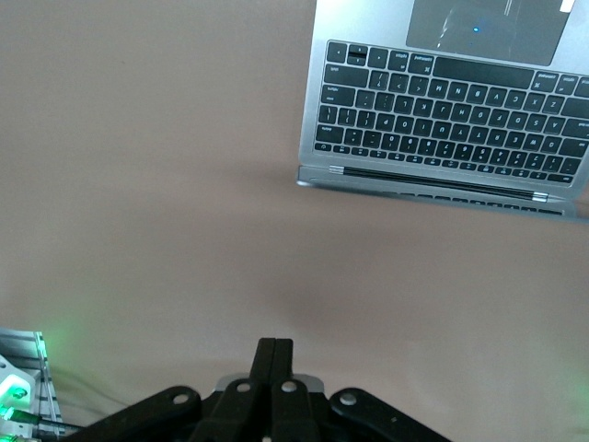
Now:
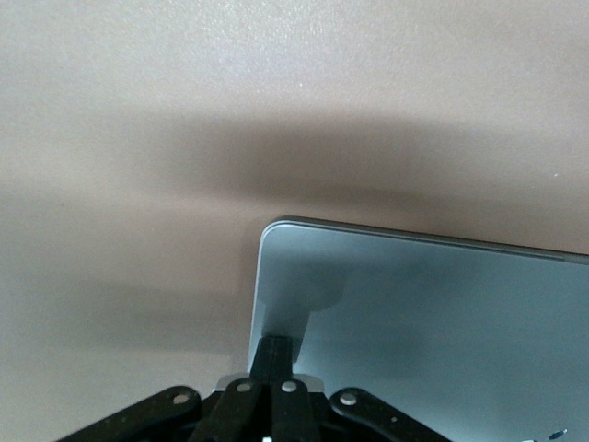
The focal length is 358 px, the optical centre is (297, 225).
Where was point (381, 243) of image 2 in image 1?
out of view
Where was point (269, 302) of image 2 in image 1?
out of view
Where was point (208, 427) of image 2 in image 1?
on the gripper
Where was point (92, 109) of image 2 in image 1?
out of view
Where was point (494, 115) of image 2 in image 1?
out of view
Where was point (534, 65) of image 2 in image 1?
out of view
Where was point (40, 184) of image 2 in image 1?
out of view
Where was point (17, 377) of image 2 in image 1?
[188, 35]
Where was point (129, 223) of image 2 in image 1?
out of view
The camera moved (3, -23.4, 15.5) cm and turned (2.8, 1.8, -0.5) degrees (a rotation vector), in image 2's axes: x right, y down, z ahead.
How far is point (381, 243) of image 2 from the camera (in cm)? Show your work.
Same point in image 1: out of view, so can't triangulate
Estimated depth ≈ 14.3 cm
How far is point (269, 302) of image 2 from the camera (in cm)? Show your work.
Same point in image 1: out of view, so can't triangulate
Estimated depth ≈ 15.4 cm
